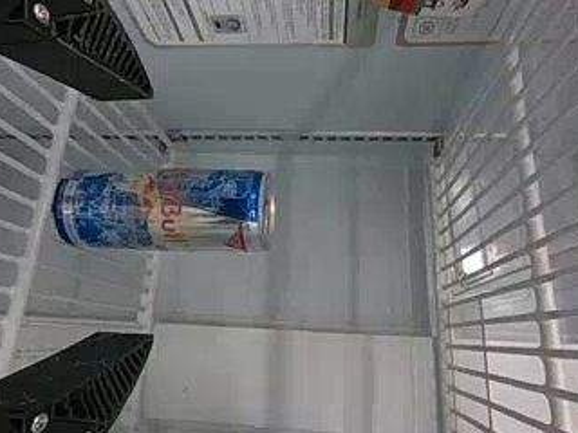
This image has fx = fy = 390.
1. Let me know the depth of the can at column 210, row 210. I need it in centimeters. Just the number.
23
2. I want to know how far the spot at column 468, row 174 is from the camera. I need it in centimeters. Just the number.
32
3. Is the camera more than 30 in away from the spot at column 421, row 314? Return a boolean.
false
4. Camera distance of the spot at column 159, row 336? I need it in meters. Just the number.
0.38
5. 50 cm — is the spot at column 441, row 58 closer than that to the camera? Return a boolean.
true
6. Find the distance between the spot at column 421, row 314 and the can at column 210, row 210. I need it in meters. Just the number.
0.25
